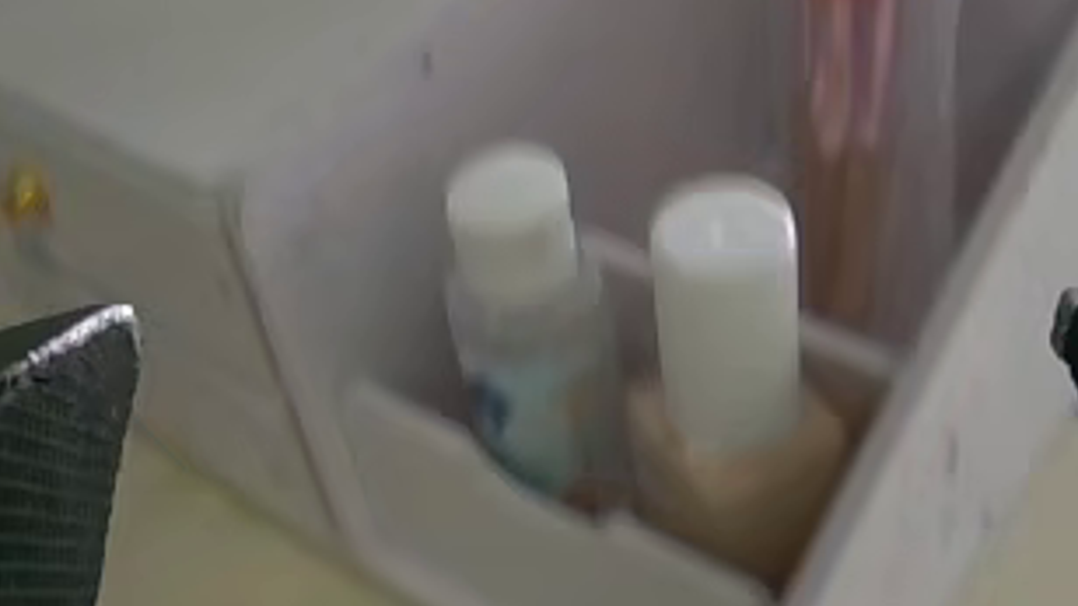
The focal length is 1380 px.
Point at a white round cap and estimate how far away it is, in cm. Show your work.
Location: (722, 246)
Edge pixels: (722, 180), (731, 453)
Size in pixels = sqrt((731 - 722)^2 + (453 - 180)^2) = 273 px
Actual size: about 4.9 cm
Depth = focal length * actual size / size in pixels = 1380 * 4.9 / 273 = 24.8 cm
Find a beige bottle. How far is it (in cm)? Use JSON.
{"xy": [736, 450], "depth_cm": 24.4}
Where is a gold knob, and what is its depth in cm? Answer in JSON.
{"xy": [22, 204], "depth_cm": 31.2}
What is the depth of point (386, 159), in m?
0.29
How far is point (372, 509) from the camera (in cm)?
30.4
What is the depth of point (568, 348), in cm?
26.4
